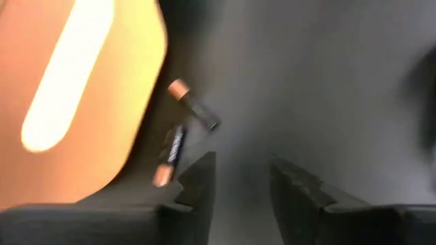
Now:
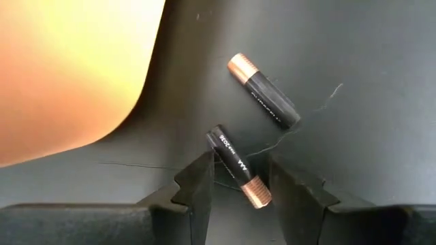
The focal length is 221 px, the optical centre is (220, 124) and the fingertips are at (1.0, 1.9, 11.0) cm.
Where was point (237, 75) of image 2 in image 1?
[174, 95]
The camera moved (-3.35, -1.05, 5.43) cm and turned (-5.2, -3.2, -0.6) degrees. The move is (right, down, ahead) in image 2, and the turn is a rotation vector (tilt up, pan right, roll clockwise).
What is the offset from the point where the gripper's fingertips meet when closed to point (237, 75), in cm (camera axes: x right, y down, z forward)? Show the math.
Match in image 1: (174, 95)
Lens distortion: small
With the camera's turn undone = (174, 95) rotated by (5.2, 3.2, 0.6) degrees = (187, 74)
Disparity in x = 187 - 237 = -50 px
Pixels from centre = 187 - 220 = -33 px
Depth = (focal length · move right - pixels from centre · move ahead) / disparity = (221 · (-3.35) - (-33) · 5.43) / (-50) = (-740.35 - (-179.19)) / (-50) = -561.16 / (-50) = 11.2 cm
Right of the camera = (x - centre x) · depth / focal length = (237 - 220) · 11.2 / 221 = 0.9 cm
Down from the camera = (y - centre y) · depth / focal length = (75 - 124) · 11.2 / 221 = -2.5 cm
Offset = (right, down, depth) - fingertips = (0.9, -2.5, 11.2) - (1.0, 1.9, 11.0) = (-0.1, -4.4, 0.2) cm
If I closed now, would that point be between the fingertips? no
